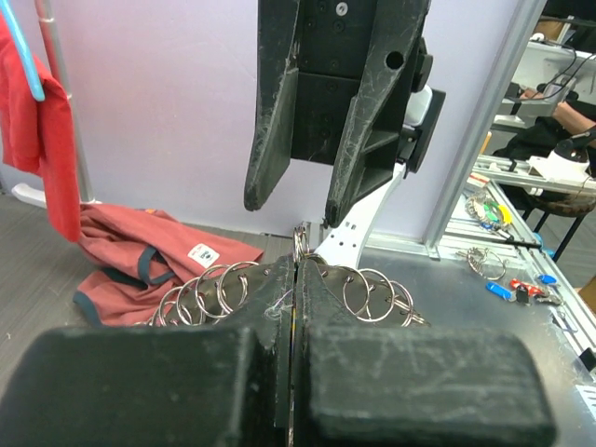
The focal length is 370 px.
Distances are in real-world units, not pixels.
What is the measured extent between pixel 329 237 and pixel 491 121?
1.337ft

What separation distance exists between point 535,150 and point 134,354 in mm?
1688

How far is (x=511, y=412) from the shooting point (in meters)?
0.031

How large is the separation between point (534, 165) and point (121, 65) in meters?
1.220

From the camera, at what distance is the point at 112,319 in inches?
21.82

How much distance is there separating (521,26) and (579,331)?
0.547 metres

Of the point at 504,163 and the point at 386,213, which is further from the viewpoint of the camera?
the point at 504,163

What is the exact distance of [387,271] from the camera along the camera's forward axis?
74.2 cm

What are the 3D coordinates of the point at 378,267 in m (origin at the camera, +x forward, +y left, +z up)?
(0.749, -0.165, -0.087)

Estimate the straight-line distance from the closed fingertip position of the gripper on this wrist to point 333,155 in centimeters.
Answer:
8.6

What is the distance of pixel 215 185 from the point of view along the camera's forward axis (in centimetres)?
80.0

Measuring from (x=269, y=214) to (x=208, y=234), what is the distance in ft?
0.637

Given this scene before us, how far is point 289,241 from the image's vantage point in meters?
0.791

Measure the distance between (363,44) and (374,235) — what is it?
0.667 m

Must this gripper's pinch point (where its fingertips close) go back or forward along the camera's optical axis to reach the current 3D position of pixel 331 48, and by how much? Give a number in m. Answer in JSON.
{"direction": "forward", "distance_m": 0.034}

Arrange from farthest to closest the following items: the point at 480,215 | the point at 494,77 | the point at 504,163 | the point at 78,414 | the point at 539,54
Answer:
the point at 504,163
the point at 480,215
the point at 539,54
the point at 494,77
the point at 78,414

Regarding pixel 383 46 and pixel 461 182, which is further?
pixel 461 182

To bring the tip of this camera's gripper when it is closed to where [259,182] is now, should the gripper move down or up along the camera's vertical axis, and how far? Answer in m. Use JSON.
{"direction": "up", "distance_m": 0.035}

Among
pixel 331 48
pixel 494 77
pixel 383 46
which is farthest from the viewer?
pixel 494 77

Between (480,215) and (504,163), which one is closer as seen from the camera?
(480,215)

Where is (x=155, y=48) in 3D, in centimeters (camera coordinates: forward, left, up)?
(64.5, 25.5, 31.5)

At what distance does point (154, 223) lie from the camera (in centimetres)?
63.0

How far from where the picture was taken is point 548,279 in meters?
0.771

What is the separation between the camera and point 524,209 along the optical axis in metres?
1.367

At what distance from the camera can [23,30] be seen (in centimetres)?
60.3

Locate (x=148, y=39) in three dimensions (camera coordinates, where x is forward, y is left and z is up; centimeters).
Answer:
(63.7, 26.4, 32.7)

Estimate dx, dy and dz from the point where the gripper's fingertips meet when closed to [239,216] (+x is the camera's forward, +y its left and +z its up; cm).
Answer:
(69.2, 13.2, 3.7)
